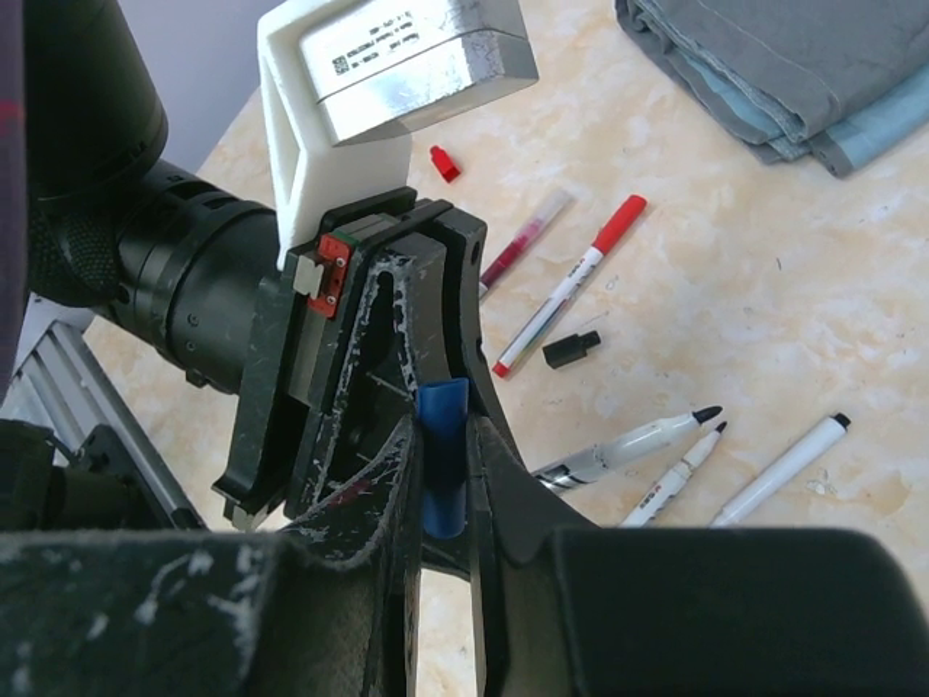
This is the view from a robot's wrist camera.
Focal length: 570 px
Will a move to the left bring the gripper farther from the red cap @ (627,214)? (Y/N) Y
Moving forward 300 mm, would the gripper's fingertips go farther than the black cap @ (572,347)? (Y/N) Y
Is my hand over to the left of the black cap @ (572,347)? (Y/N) Y
